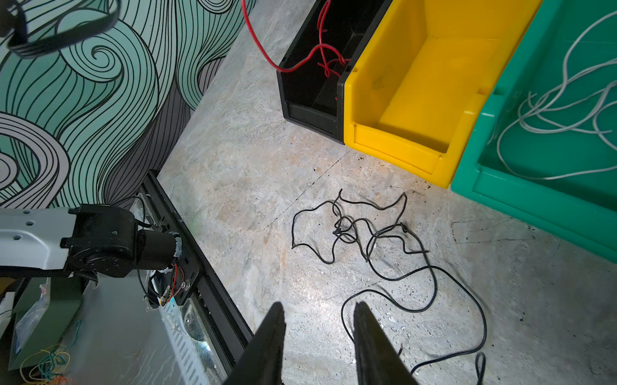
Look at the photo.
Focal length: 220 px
How far should the hand move laterally to line up with the yellow bin near [425, 75], in centimeters? Right by 13.3cm.
Does the TCP fall short of the green plastic bin near [568, 206] after 2cm along its heading? Answer yes or no. Yes.
Moving forward 40cm along where it's aimed, does the hand stay short of the yellow bin near [425, 75]? Answer yes or no. No.
To line the hand up with the green plastic bin near [568, 206], how far left or right, and how far up or down, in centimeters? Right by 16.4cm, up by 1.6cm.
